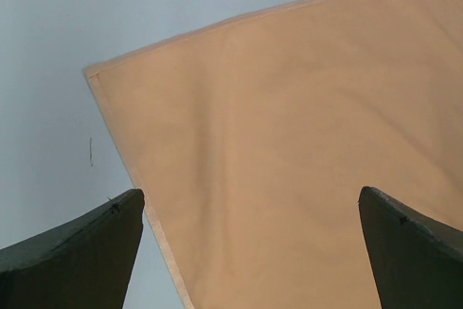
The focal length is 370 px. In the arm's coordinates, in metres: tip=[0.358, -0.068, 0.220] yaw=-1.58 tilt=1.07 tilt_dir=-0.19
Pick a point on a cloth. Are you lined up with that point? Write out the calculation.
Cloth: at (253, 123)
Going straight down, the gripper lands at: (187, 206)
Error right in the image ≈ 0.065 m
Error up in the image ≈ 0.084 m
Image right, in the arm's axes = (cos(yaw), sin(yaw)) = (cos(-1.58), sin(-1.58)) = (-0.009, -1.000)
Image up, in the arm's axes = (-sin(yaw), cos(yaw)) = (1.000, -0.009)
Move = error right · image right + error up · image up = 0.065 · (-0.009, -1.000) + 0.084 · (1.000, -0.009) = (0.083, -0.066) m
Target = tip + move = (0.358, -0.068) + (0.083, -0.066) = (0.441, -0.134) m
Distance to move = √(0.083² + (-0.066)²) = 0.106 m
Lined up (within 0.02 m)? 0.106 ≥ 0.02, so no
